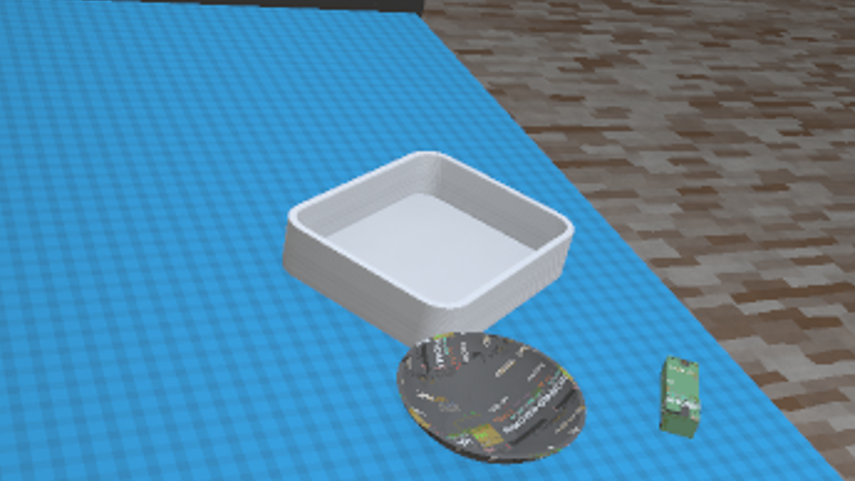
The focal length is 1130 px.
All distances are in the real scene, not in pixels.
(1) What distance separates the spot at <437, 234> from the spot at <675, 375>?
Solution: 325 millimeters.
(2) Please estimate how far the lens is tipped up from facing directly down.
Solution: 59 deg.
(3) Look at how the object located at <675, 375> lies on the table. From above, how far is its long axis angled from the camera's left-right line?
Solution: 79 deg.
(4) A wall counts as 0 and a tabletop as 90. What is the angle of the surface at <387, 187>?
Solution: 1 deg.
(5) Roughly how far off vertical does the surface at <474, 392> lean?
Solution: 53 deg.
